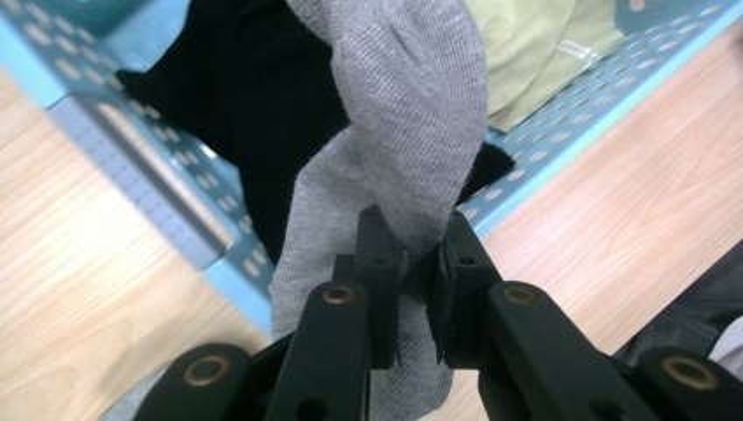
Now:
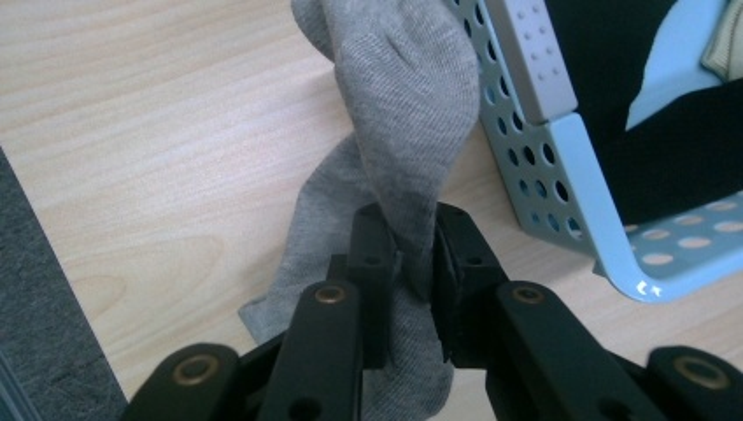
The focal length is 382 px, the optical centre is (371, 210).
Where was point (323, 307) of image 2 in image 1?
on the gripper
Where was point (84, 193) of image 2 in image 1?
out of view
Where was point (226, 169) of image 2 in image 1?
[52, 315]
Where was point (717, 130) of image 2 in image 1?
hidden
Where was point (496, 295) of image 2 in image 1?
on the gripper
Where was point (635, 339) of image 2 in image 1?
hidden
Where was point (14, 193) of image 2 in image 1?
out of view
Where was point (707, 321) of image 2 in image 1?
hidden
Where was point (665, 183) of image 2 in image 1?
hidden
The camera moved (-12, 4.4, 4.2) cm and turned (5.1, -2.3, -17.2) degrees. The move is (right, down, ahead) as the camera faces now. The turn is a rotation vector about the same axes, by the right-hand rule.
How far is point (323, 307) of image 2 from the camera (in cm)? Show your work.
In image 1: it moves with the camera, so can't triangulate
Depth ≈ 6.8 cm
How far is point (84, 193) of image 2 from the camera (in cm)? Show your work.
In image 1: out of view, so can't triangulate
Depth ≈ 17.3 cm
